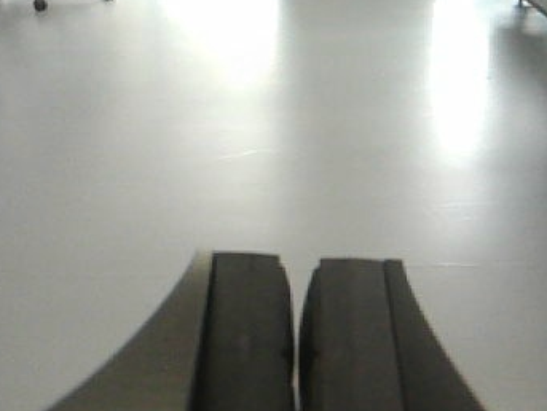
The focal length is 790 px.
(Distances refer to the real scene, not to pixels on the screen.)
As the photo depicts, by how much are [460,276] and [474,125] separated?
2.803ft

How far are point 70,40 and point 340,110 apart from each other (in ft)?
4.379

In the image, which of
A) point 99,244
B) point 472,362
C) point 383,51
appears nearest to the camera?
point 472,362

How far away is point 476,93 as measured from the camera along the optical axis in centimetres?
275.2

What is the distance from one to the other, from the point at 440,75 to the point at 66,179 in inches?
57.09

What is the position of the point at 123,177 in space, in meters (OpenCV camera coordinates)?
(-0.426, -0.079, 2.238)

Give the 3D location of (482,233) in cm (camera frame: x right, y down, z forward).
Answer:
(51.4, 6.8, 196.3)

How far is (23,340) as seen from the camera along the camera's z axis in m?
1.634

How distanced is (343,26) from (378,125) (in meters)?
1.072

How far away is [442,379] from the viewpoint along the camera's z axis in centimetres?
9.2

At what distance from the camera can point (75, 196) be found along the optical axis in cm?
214.5

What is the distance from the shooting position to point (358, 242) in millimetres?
1934

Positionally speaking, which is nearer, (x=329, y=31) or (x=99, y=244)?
(x=99, y=244)

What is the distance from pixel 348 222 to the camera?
2.018 metres

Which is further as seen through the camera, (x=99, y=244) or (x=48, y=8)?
(x=48, y=8)

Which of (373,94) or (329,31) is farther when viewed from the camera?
(329,31)

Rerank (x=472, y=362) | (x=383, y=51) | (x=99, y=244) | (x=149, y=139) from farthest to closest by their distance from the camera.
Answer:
(x=383, y=51)
(x=149, y=139)
(x=99, y=244)
(x=472, y=362)

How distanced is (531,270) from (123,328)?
920mm

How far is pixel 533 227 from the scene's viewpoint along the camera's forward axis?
6.522 ft

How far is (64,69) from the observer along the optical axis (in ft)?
9.895

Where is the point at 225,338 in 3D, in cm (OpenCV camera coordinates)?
(-0.6, 1.6, 9.9)

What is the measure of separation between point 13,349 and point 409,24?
2.428 meters

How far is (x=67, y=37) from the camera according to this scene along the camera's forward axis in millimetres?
3361
